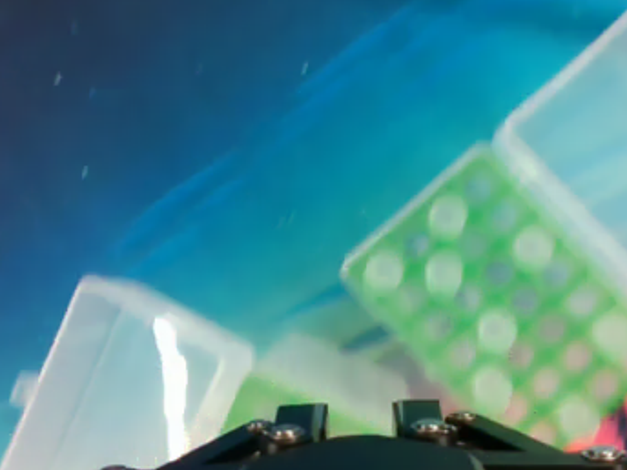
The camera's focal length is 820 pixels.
Input: Width of the dotted-grid holder located at (518,326) greater than 4.5 centimetres? Reply YES or NO.
Output: YES
Input: Estimate the actual length of the dotted-grid holder located at (518,326). Answer in centimeters. No need to be exact. Say it as you would aloud.
Output: twelve centimetres
